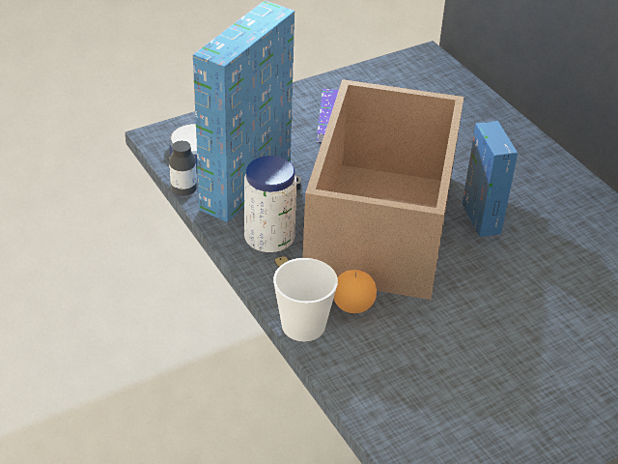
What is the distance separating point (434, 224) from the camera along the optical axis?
5.061 ft

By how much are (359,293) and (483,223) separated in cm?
27.9

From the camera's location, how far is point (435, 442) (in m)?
1.441

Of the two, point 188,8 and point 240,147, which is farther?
point 188,8

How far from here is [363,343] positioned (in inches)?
61.75

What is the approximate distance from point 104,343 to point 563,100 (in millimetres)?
1212

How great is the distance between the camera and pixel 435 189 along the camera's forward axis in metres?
1.832

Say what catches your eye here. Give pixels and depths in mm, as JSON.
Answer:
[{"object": "box", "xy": [242, 103], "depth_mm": 1647}, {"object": "cup", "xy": [304, 287], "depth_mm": 1588}]

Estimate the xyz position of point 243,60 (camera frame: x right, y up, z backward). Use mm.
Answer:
(-96, 253, -1599)

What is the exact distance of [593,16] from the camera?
180.2 cm

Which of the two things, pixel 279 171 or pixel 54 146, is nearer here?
pixel 279 171

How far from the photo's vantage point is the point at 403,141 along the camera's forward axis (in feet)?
5.955

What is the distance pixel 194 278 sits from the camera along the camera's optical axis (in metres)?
2.701

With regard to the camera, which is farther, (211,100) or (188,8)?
(188,8)

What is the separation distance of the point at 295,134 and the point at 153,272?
90.0 cm

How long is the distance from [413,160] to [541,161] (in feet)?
0.791

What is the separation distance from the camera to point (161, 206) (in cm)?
290.4

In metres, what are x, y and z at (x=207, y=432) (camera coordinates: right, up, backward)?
(-0.221, -0.435, -2.348)
